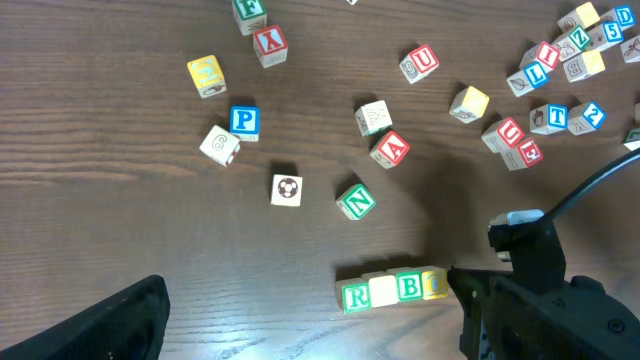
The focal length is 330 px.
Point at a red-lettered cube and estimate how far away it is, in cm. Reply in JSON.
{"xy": [390, 150], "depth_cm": 36.7}
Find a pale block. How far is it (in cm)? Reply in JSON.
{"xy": [287, 184], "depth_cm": 34.0}
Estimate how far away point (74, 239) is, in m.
0.32
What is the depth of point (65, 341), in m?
0.06
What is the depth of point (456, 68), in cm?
43.3
